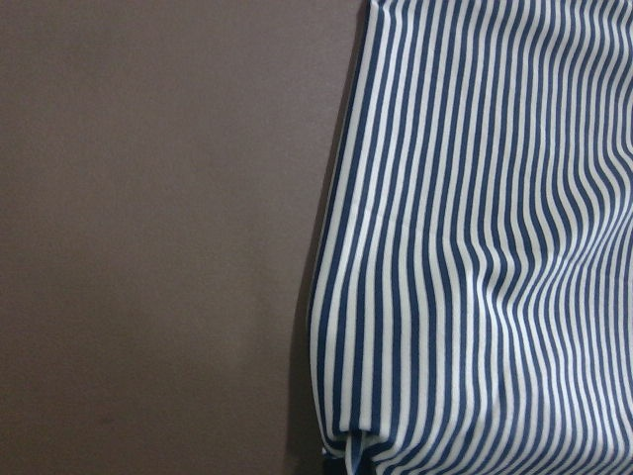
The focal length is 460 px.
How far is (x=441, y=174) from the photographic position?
0.207 meters

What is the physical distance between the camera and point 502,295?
0.201m

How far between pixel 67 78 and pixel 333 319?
12.9cm

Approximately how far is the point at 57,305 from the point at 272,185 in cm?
8.5

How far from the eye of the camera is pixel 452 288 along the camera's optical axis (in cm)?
18.9

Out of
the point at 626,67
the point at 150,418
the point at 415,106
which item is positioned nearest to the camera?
the point at 150,418

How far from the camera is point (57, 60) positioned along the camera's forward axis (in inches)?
6.26

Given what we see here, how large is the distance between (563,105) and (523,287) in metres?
0.104

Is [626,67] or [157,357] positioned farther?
[626,67]

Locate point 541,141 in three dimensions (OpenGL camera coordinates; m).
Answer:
(0.112, 0.050, -0.230)

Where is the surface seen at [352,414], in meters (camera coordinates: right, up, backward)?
(0.013, -0.064, -0.169)

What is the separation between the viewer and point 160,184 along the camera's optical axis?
0.547 feet

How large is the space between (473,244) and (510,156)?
0.053 meters

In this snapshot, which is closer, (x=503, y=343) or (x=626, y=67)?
(x=503, y=343)

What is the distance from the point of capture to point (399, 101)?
0.207 metres

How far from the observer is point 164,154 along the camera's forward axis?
6.61 inches

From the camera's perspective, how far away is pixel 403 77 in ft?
0.685

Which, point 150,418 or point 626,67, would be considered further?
point 626,67

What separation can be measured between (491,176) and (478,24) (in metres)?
0.077

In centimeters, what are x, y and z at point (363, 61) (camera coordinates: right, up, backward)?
(2.1, 7.9, -20.3)

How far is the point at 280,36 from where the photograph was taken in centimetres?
18.8

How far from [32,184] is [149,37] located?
0.223 feet

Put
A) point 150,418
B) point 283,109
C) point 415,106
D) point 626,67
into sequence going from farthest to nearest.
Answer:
1. point 626,67
2. point 415,106
3. point 283,109
4. point 150,418
